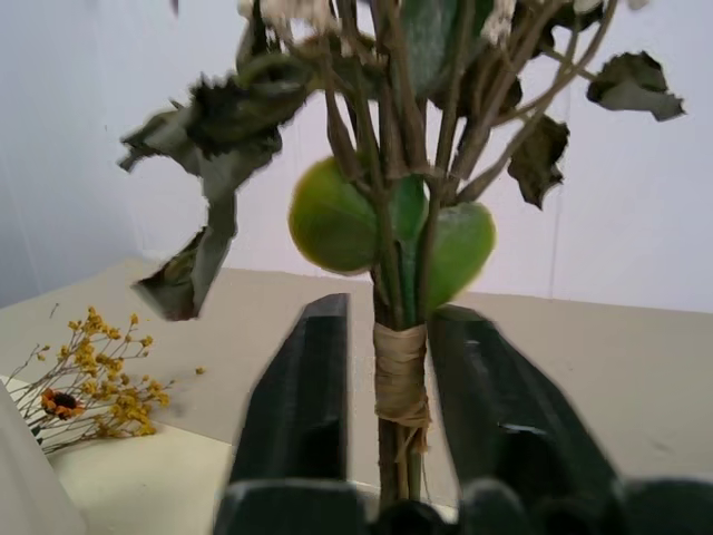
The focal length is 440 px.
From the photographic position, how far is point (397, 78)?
8.3 cm

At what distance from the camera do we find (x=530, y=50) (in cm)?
9.3

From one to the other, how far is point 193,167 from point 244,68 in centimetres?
2.1

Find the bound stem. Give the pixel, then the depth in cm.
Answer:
(398, 383), 10.2 cm

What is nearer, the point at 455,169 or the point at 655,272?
the point at 455,169

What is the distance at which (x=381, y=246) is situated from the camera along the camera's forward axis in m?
0.09

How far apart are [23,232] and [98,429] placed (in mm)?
825

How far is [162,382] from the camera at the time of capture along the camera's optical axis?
0.46 metres

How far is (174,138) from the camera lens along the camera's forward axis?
8.1cm

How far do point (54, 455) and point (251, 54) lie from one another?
1.353ft

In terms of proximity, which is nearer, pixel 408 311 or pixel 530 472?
pixel 530 472

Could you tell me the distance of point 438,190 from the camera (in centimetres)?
9.2

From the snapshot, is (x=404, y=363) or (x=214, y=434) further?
(x=214, y=434)

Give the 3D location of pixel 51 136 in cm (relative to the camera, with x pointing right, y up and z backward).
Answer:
(-59.8, 25.8, -86.8)

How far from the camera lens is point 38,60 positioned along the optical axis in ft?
2.70

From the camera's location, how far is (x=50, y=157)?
888 mm

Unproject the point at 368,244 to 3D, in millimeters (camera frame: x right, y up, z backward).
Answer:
(3, 5, -93)

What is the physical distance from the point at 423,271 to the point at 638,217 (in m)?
0.55
